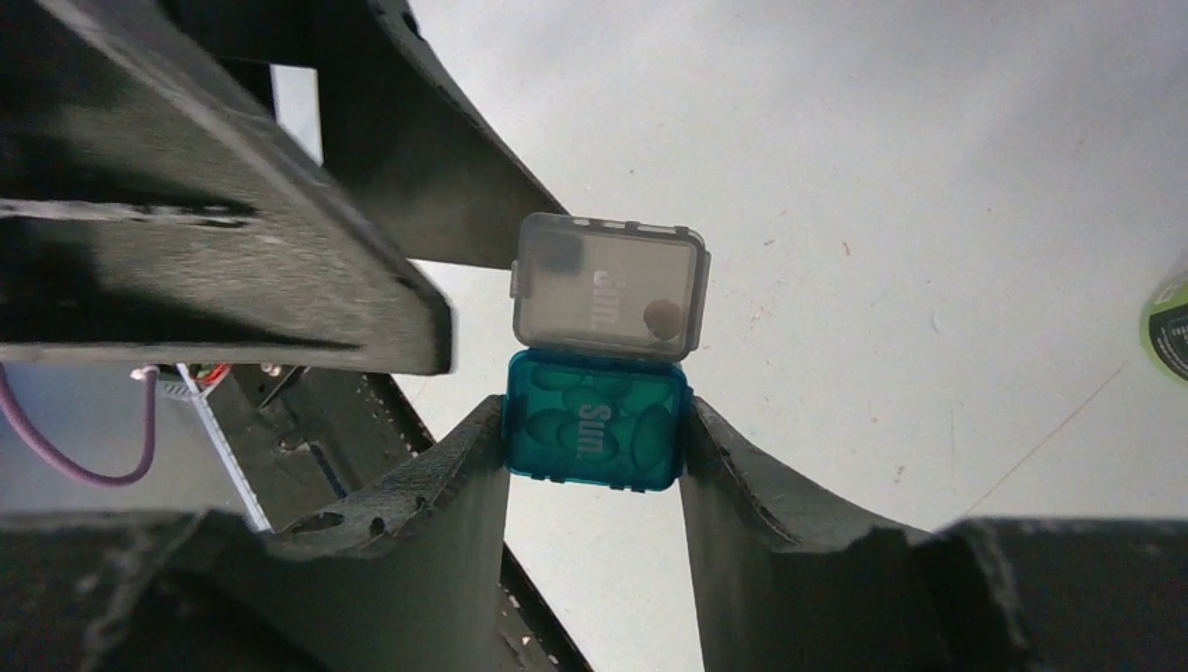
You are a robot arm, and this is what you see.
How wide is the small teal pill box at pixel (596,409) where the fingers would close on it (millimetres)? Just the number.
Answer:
27
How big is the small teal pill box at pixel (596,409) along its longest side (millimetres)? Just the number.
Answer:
39
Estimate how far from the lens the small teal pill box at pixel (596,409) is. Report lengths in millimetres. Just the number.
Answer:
129
